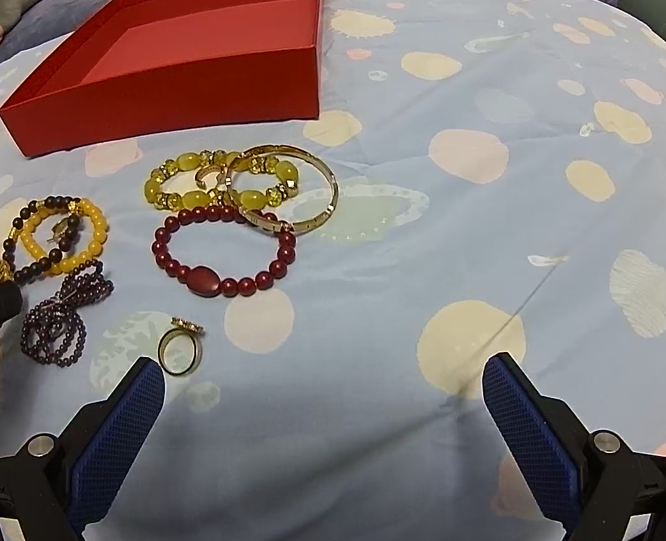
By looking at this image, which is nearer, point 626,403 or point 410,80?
point 626,403

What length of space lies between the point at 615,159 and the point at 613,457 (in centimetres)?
22.0

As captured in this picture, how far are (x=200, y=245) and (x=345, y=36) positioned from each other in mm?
228

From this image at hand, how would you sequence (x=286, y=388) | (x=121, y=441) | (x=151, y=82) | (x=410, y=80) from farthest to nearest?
(x=410, y=80)
(x=151, y=82)
(x=286, y=388)
(x=121, y=441)

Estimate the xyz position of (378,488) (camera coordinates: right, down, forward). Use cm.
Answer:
(1.6, 7.5, 12.2)

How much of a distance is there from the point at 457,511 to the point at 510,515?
0.067 feet

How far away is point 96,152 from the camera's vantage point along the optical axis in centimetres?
22.9

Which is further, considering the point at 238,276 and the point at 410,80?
the point at 410,80

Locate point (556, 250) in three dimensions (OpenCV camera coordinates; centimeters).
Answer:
(10.8, -0.8, 16.9)

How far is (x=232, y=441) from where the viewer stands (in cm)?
13.3

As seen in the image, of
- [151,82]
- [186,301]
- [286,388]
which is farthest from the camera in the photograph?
[151,82]

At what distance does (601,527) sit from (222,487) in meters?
0.120

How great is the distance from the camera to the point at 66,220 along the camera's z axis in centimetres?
19.3

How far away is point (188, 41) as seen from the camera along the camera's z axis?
31.4 cm

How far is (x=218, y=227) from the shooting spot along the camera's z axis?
7.38 inches

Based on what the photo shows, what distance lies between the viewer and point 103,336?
158 mm

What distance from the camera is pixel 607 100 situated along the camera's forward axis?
24.1 centimetres

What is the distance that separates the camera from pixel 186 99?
214mm

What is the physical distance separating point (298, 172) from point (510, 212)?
11.1 cm

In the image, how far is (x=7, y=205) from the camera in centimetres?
20.9

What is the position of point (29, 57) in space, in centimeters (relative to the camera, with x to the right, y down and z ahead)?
(-44.4, -30.6, 38.6)

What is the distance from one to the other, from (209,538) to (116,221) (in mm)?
166

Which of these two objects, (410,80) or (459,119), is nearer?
(459,119)
